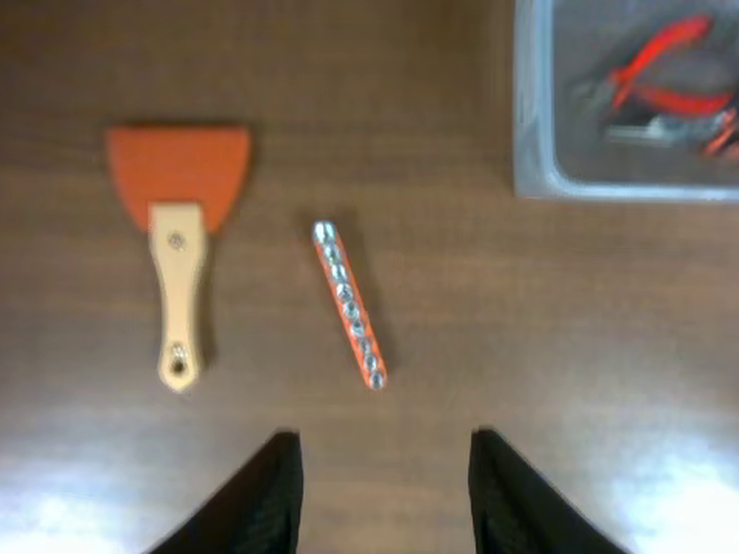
On which side should I place a label so it stays clear of the orange scraper, left or right? Format: JSON
Answer:
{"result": "right"}
If the robot kept only the left half of the image, would the pale wooden handle still be visible? Format: JSON
Answer:
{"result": "yes"}
With the camera held level facing north, which way from centre lies the pale wooden handle, west or east? Format: JSON
Answer:
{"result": "west"}
Stitching this image onto the right end of a panorama, would the orange scraper sit nearer the stitch line than the far edge? Format: JSON
Answer:
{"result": "yes"}
